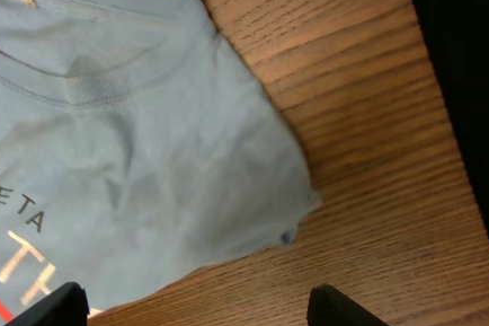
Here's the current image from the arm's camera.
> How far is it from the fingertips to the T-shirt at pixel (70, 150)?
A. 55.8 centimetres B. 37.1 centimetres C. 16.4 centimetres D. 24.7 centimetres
C
